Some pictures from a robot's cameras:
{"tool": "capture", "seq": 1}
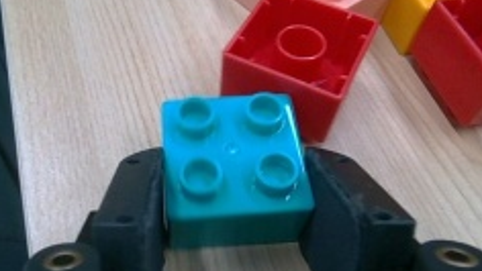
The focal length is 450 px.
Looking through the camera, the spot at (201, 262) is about 10.5 cm away.
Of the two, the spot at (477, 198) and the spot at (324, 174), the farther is the spot at (477, 198).
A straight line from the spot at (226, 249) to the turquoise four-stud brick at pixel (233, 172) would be 3.0 cm long.
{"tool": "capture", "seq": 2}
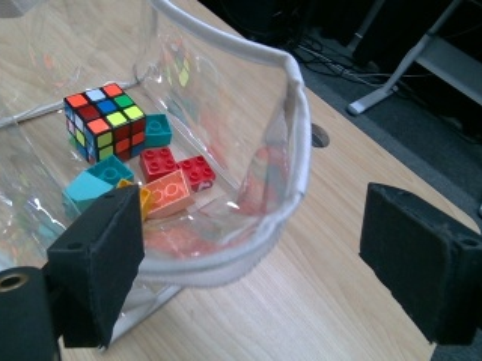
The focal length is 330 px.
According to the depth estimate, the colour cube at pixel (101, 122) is 29.1 cm from the camera.
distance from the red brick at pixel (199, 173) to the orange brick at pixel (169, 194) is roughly 4.7 cm
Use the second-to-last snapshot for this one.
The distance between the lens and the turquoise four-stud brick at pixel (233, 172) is 8.6 cm.
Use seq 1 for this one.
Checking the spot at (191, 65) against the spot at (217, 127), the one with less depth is the spot at (217, 127).
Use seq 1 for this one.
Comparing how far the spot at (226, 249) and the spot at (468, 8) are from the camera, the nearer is the spot at (226, 249).
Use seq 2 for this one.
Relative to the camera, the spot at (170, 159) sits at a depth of 33.5 cm.
